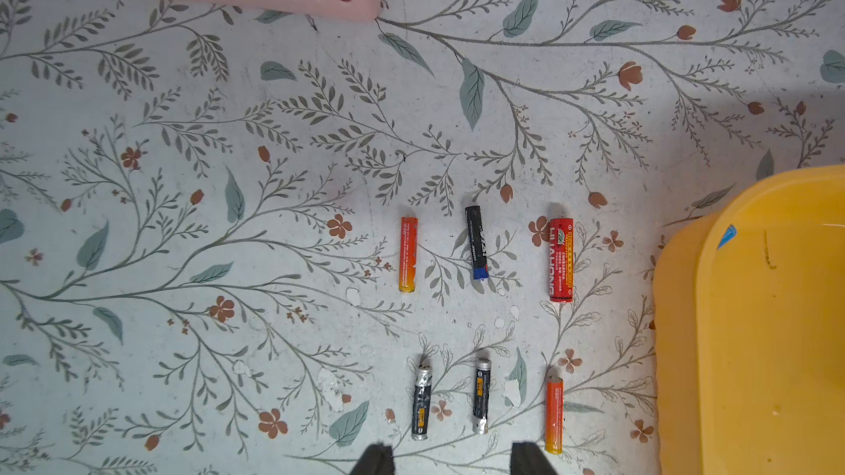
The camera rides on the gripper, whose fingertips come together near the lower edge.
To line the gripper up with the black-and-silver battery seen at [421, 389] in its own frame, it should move 25 millimeters left and 69 millimeters down.
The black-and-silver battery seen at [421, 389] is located 118 millimeters from the end effector's fingertips.
